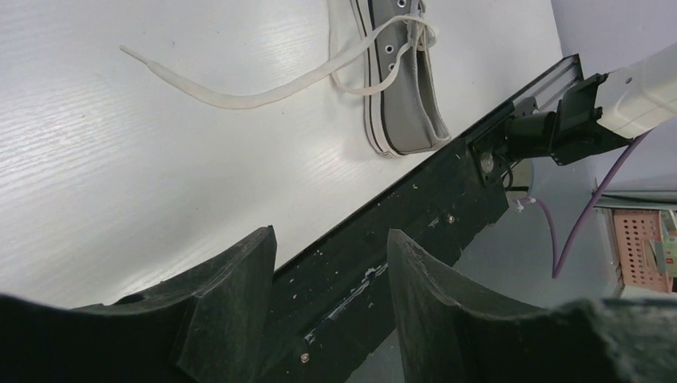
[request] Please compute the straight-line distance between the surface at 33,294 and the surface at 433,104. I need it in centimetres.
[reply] I get 33.6 cm.
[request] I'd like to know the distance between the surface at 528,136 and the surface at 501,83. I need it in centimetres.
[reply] My estimate is 9.5 cm.
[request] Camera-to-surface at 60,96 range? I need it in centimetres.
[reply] 21.2 cm.
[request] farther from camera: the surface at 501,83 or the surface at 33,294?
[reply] The farther one is the surface at 501,83.
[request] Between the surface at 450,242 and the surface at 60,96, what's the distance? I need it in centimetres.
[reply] Close to 40.2 cm.
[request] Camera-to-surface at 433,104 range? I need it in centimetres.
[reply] Looks like 33.5 cm.
